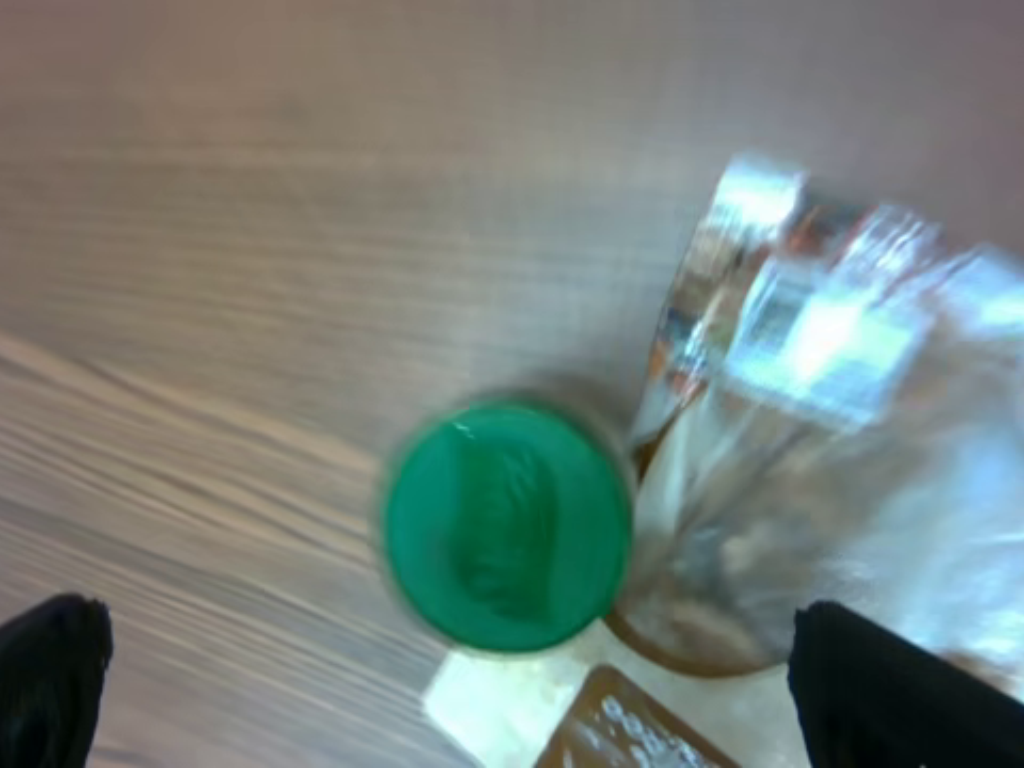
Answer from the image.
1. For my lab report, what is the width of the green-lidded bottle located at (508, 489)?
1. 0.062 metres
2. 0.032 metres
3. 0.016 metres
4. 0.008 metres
1
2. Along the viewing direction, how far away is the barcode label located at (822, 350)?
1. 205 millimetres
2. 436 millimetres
1
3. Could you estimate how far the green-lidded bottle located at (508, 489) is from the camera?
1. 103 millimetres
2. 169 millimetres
2
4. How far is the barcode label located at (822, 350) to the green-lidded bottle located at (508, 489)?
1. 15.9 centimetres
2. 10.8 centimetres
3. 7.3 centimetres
2
